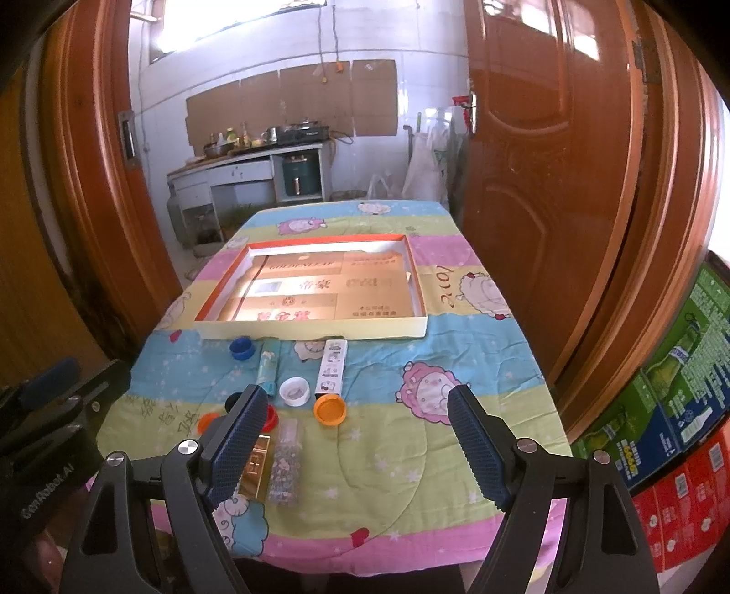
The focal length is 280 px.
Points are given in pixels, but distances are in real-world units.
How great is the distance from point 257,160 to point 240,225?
1.780ft

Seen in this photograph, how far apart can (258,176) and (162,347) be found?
1654 mm

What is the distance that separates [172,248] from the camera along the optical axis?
7.476 ft

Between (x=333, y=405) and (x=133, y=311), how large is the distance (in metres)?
0.342

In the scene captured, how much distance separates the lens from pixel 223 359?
0.318 metres

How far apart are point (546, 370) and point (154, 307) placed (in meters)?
0.872

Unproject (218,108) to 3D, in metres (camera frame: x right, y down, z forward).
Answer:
(-1.181, -1.698, 1.667)

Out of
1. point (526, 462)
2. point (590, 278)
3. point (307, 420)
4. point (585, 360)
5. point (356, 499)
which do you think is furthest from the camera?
point (585, 360)

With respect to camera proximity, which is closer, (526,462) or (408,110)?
(526,462)

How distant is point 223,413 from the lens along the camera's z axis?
0.258 metres

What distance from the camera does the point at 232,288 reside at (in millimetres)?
430

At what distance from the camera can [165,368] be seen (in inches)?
11.93

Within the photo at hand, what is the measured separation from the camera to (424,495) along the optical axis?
19.1cm

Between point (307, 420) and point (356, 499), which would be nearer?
point (356, 499)

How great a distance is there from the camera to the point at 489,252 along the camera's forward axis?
3.092 ft

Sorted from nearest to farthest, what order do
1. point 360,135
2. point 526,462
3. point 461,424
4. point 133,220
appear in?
point 526,462 < point 461,424 < point 133,220 < point 360,135

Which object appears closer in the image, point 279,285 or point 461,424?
point 461,424

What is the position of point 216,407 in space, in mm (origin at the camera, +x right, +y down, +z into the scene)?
(-154, 101, 264)

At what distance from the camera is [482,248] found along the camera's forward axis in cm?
100.1

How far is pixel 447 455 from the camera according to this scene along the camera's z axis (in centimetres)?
21.7

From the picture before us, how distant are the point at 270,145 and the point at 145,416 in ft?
5.902

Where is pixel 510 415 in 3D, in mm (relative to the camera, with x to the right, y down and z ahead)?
(150, 102, 241)

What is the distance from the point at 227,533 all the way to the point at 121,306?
1.121ft
